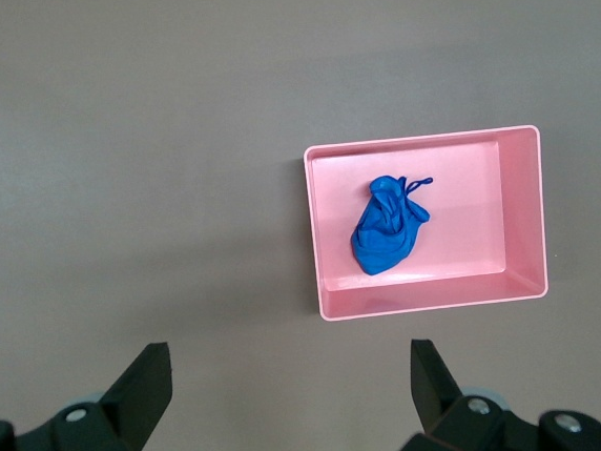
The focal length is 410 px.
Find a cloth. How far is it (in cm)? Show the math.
Position in the image: (387, 226)
Edges: (362, 213), (417, 232)
Size in the image = sqrt((417 - 362)**2 + (232 - 213)**2) = 58 px
Physical size ~ 8.7 cm
Distance = focal length * physical size / size in the image = 410 * 8.7 / 58 = 61.5 cm
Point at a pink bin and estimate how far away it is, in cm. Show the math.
Position in the image: (425, 306)
Edges: (312, 234), (544, 212)
Size in the image = sqrt((544 - 312)**2 + (234 - 212)**2) = 233 px
Physical size ~ 33.3 cm
Distance = focal length * physical size / size in the image = 410 * 33.3 / 233 = 58.6 cm
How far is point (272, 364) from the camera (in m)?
0.657
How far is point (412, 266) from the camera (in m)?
0.650
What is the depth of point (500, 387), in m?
0.667
